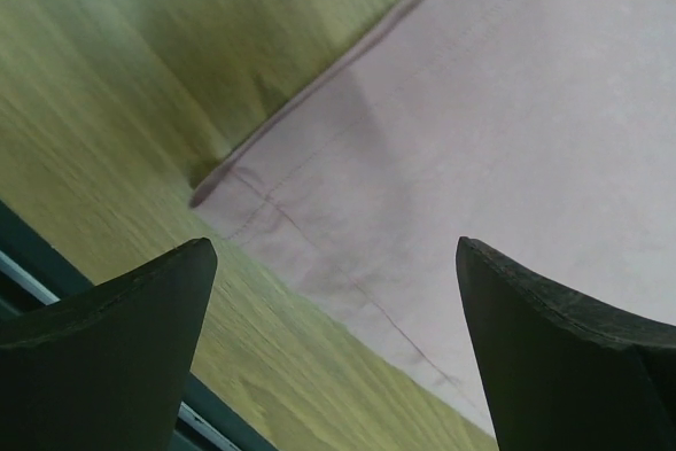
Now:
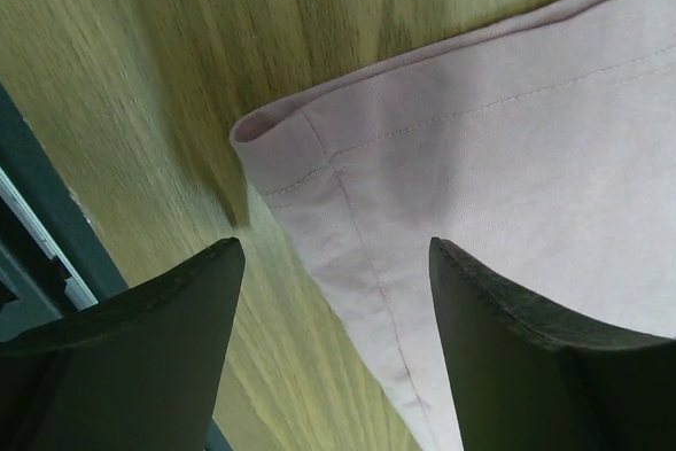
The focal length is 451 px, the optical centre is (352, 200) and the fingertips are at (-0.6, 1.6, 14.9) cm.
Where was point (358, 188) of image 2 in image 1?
[300, 211]
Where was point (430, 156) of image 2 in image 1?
[344, 167]
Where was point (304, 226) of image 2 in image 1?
[270, 254]
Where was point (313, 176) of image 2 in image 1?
[258, 214]
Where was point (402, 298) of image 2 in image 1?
[380, 288]
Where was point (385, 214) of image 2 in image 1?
[330, 224]
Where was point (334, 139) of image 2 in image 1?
[264, 182]
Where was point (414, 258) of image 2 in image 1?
[373, 252]
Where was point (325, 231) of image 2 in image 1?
[289, 252]
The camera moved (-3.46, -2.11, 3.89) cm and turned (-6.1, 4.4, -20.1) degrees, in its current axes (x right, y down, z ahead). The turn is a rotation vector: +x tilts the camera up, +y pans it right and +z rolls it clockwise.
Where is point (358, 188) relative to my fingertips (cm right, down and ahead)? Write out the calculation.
Same point in image 1: (300, 211)
Lens distortion: small
Corrected for the turn = (300, 211) rotated by (6.1, -4.4, 20.1) degrees = (273, 139)
Parallax in x = 273 - 358 = -85 px
Pixels from centre = 273 - 352 = -79 px
Depth = (focal length * move right - pixels from centre * move ahead) / parallax = (451 * (-3.46) - (-79) * 3.89) / (-85) = (-1560.46 - (-307.31)) / (-85) = -1253.15 / (-85) = 14.7 cm
Right of the camera = (x - centre x) * depth / focal length = (358 - 352) * 14.7 / 451 = 0.2 cm
Down from the camera = (y - centre y) * depth / focal length = (188 - 200) * 14.7 / 451 = -0.4 cm
Offset = (right, down, depth) - fingertips = (0.2, -0.4, 14.7) - (-0.6, 1.6, 14.9) = (0.8, -2.0, -0.2) cm
Between the fingers? maybe
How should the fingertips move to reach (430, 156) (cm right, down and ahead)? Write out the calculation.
Same point in image 1: (344, 167)
Lens distortion: small
Corrected for the turn = (344, 167) rotated by (6.1, -4.4, 20.1) degrees = (330, 112)
Parallax in x = 330 - 430 = -100 px
Pixels from centre = 330 - 352 = -22 px
Depth = (focal length * move right - pixels from centre * move ahead) / parallax = (451 * (-3.46) - (-22) * 3.89) / (-100) = (-1560.46 - (-85.58)) / (-100) = -1474.88 / (-100) = 14.7 cm
Right of the camera = (x - centre x) * depth / focal length = (430 - 352) * 14.7 / 451 = 2.5 cm
Down from the camera = (y - centre y) * depth / focal length = (156 - 200) * 14.7 / 451 = -1.4 cm
Offset = (right, down, depth) - fingertips = (2.5, -1.4, 14.7) - (-0.6, 1.6, 14.9) = (3.1, -3.0, -0.2) cm
Between the fingers? no
